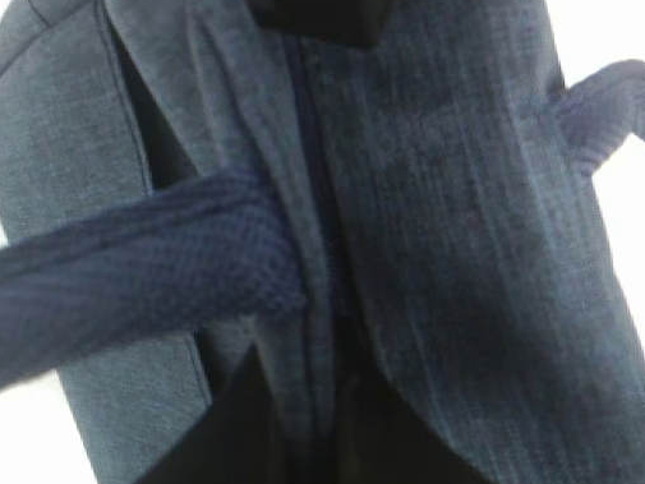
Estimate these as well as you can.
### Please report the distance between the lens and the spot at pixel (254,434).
8.0 centimeters, roughly.

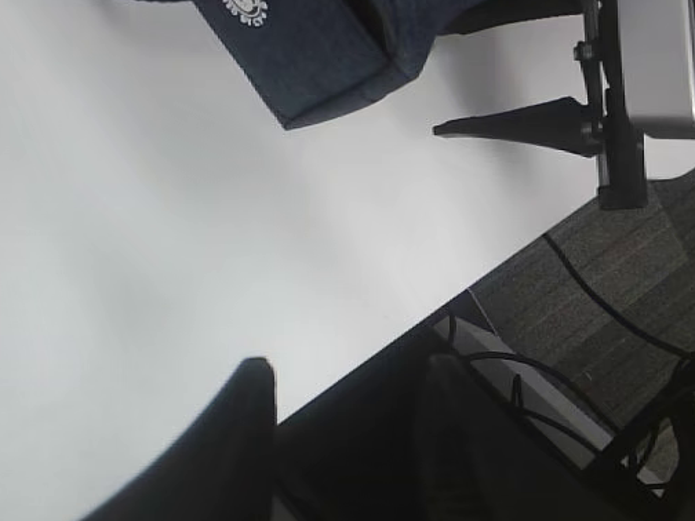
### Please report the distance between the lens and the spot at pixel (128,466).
39.2 centimeters, roughly.

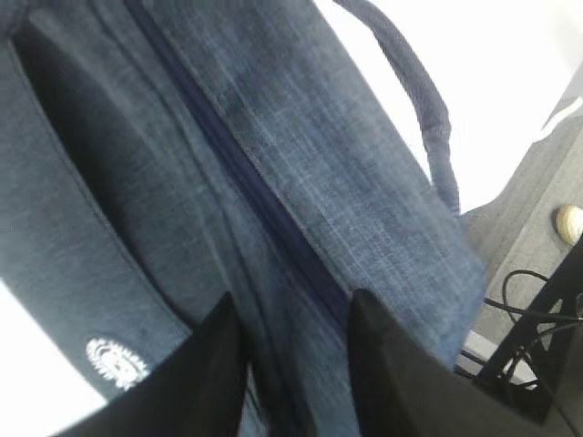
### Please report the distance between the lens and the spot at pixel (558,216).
134.2 centimeters, roughly.

